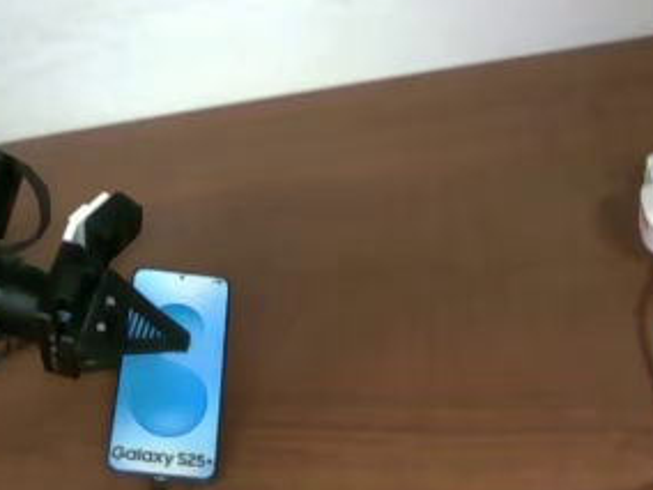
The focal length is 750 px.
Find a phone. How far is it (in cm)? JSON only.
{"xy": [168, 396], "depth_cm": 52.1}
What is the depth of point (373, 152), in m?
0.69
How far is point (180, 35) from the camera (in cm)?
75.8
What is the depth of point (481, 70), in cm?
71.8
